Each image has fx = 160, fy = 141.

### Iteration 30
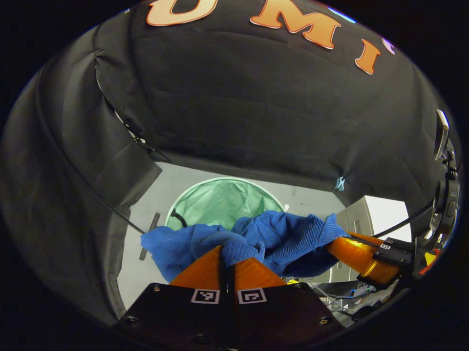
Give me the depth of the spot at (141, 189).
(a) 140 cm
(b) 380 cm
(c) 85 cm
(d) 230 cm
c
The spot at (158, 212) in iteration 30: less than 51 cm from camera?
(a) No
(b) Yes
a

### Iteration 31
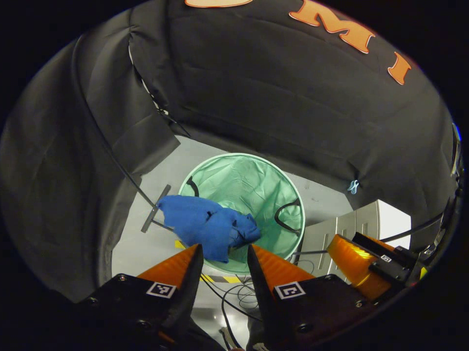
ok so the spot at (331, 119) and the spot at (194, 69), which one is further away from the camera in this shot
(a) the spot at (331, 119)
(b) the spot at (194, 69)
a
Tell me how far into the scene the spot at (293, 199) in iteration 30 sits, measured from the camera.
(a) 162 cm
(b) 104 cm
b

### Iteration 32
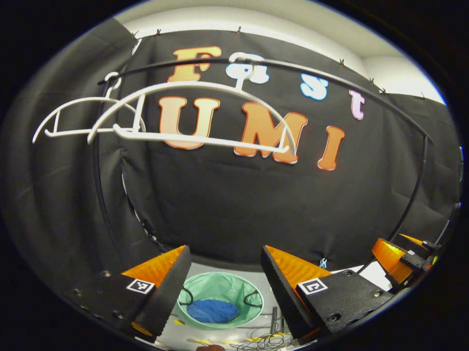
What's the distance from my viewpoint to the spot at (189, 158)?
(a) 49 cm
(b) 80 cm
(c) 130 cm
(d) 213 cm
b
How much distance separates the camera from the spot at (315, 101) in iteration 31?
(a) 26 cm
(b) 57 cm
b
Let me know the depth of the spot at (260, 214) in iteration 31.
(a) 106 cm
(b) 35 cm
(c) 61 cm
c
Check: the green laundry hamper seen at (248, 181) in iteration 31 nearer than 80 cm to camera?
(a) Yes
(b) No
a
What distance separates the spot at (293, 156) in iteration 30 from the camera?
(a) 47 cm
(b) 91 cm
b
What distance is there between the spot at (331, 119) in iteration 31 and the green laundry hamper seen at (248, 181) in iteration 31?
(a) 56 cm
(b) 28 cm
a
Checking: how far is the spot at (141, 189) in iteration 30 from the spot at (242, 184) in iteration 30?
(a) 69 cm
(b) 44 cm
a
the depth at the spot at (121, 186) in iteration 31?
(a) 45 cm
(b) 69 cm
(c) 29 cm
b
